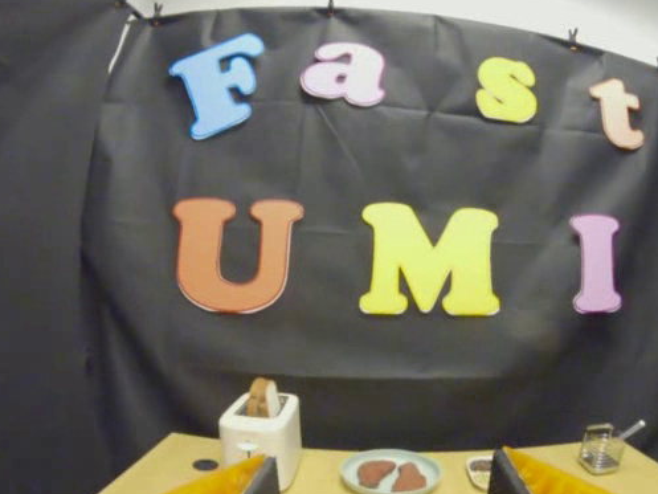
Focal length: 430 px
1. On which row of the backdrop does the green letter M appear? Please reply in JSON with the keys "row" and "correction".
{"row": "lower", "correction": "The letter M is yellow, not green."}
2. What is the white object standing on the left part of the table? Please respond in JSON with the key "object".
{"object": "toaster"}
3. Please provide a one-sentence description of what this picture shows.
The picture shows a light wooden table holding several kitchen items in front of a black backdrop decorated with large colourful letters, with parts of a gripper visible at the bottom edge.
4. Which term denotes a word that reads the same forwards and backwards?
A palindrome
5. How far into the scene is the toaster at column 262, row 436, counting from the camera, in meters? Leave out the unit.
0.695
